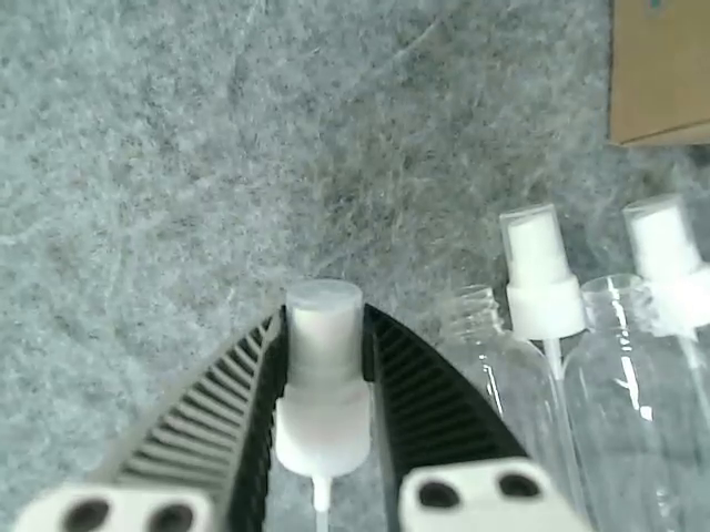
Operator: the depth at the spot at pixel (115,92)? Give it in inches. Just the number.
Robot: 6.8
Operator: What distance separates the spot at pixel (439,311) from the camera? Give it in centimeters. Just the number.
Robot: 18.0
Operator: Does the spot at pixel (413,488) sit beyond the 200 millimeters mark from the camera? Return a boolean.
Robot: False
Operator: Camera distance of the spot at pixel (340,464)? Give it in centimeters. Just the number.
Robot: 13.4
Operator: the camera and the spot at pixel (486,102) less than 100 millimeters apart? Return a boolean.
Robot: False
